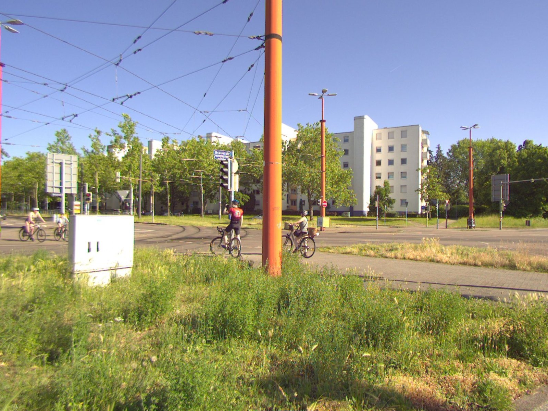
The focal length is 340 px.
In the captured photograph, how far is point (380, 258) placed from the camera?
1084 cm

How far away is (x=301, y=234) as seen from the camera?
12245 millimetres

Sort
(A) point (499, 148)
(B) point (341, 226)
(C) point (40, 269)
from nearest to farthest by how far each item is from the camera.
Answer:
(C) point (40, 269)
(B) point (341, 226)
(A) point (499, 148)

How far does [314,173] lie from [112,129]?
2833cm

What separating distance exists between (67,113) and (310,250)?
38.4 feet

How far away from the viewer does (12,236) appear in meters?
20.9

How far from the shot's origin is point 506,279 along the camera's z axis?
23.9ft

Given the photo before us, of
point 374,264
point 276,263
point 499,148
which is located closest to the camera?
point 276,263

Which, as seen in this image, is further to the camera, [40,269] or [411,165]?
[411,165]

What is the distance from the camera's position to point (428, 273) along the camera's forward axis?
807 centimetres

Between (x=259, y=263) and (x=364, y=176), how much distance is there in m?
65.2

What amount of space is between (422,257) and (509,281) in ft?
12.6

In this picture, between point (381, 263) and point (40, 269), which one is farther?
point (381, 263)

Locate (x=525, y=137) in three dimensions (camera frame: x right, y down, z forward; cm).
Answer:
(5734, -1483, 7430)

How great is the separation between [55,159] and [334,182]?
133ft

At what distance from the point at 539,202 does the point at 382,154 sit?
95.2 ft

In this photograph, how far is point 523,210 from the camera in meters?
55.6

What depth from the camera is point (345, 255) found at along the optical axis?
38.1ft

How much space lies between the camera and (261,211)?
7696 mm

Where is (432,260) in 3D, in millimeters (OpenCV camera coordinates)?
(5101, 1687, 10597)

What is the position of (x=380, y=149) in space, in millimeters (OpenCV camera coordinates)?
(23052, -11630, 71886)

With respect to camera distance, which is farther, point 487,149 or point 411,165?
point 487,149

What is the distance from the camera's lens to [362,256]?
11395mm
